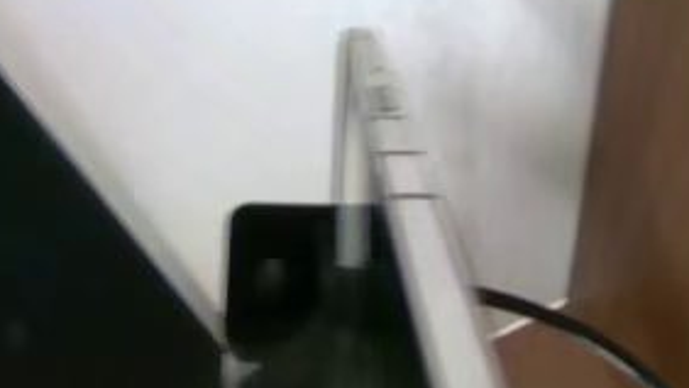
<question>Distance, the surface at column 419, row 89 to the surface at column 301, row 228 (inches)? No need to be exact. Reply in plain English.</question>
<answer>Measured point to point, the surface at column 419, row 89 and the surface at column 301, row 228 are 13 inches apart.</answer>
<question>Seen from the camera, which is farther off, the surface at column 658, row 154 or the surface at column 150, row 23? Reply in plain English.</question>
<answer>Looking at the surface at column 658, row 154 and the surface at column 150, row 23, the one further back is the surface at column 658, row 154.</answer>
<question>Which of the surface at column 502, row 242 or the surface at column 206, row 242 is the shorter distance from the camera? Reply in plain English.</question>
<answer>Of the surface at column 502, row 242 and the surface at column 206, row 242, nearest the camera position is the surface at column 206, row 242.</answer>
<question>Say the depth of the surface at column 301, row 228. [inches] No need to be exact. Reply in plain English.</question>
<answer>From the viewpoint of this photo, the surface at column 301, row 228 is 9 inches away.</answer>
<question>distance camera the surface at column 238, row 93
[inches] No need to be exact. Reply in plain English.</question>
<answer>The surface at column 238, row 93 sits 20 inches from the camera.</answer>
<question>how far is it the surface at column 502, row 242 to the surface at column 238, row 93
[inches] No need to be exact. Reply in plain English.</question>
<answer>As the crow flies, the surface at column 502, row 242 to the surface at column 238, row 93 is 16 inches.</answer>
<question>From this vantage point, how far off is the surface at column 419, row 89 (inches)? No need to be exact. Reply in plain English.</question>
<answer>Measured from the camera, the surface at column 419, row 89 is 22 inches away.</answer>
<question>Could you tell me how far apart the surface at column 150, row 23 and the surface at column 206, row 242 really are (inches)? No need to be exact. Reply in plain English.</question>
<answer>In the real scene, the surface at column 150, row 23 and the surface at column 206, row 242 are separated by 9 inches, point to point.</answer>
